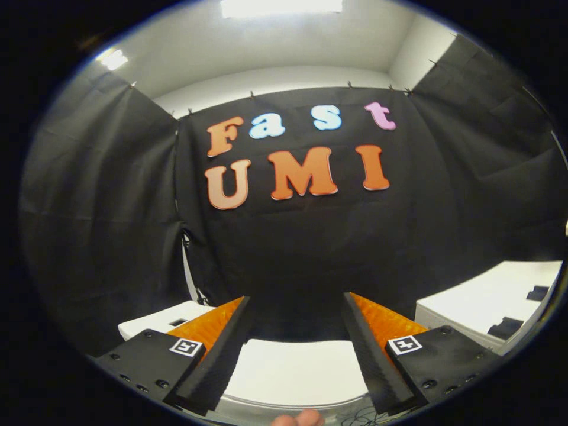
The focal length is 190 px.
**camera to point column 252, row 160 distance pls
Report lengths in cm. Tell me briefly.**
From where the picture was taken, point column 252, row 160 is about 125.4 cm away.

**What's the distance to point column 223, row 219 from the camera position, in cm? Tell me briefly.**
In camera coordinates, point column 223, row 219 has a depth of 127.7 cm.

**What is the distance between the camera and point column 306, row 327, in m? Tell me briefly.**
Point column 306, row 327 has a depth from the camera of 1.183 m.

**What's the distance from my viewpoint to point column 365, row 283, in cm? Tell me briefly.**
In this image, the depth of point column 365, row 283 is roughly 109.9 cm.

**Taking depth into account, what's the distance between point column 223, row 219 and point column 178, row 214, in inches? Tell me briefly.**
The distance from point column 223, row 219 to point column 178, row 214 is 16.5 in.

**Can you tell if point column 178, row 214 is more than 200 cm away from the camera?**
nope

